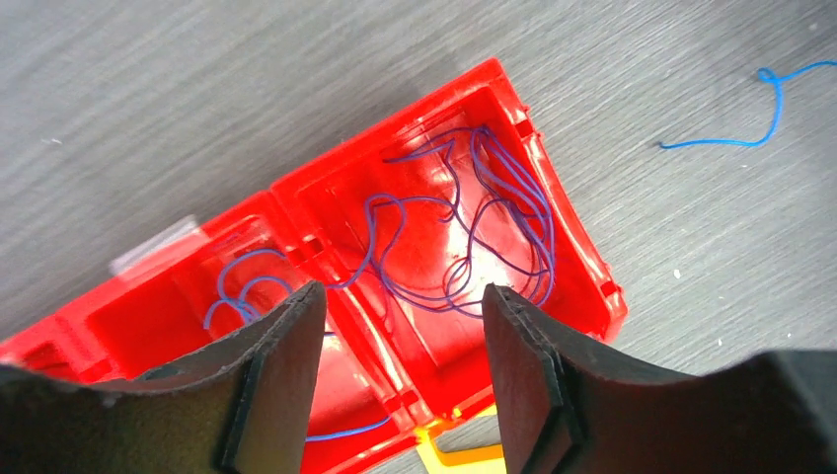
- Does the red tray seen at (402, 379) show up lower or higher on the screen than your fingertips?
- Lower.
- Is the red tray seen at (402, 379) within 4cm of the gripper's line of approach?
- No.
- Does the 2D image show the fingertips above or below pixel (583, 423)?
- Above.
